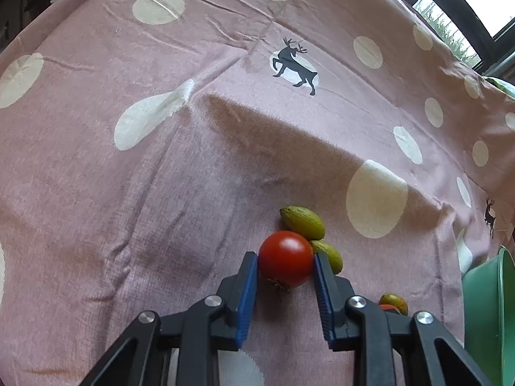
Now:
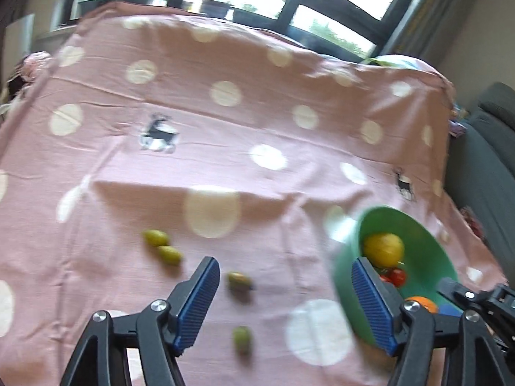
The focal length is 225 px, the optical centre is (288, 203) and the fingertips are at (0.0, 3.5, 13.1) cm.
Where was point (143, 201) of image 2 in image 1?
[291, 154]
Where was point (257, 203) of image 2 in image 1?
[420, 207]
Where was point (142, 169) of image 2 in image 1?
[281, 102]
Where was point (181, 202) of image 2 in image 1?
[348, 177]
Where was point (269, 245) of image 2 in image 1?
[421, 264]
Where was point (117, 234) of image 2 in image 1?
[237, 201]
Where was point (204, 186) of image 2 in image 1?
[375, 163]
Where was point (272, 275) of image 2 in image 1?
[423, 303]
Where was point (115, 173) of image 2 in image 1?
[242, 93]
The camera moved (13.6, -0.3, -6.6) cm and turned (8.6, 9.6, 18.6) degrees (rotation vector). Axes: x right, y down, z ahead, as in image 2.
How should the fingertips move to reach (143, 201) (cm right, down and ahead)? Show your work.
In image 1: (291, 154)
Lens distortion: too large to triangulate
Depth ≈ 21.7 cm
Right of the camera ≈ -16.4 cm
Down from the camera ≈ -0.2 cm
From the fingertips = (right, down, depth) - fingertips = (-16.4, -0.2, 21.7) - (0.0, 3.5, 13.1) = (-16.4, -3.7, 8.6) cm
Between the fingers? no
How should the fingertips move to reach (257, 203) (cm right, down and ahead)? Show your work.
In image 1: (420, 207)
Lens distortion: too large to triangulate
Depth ≈ 27.9 cm
Right of the camera = (x - centre x) * depth / focal length = (257 - 288) * 27.9 / 225 = -3.8 cm
Down from the camera = (y - centre y) * depth / focal length = (203 - 203) * 27.9 / 225 = 0.0 cm
From the fingertips = (right, down, depth) - fingertips = (-3.8, 0.0, 27.9) - (0.0, 3.5, 13.1) = (-3.8, -3.5, 14.8) cm
Between the fingers? no
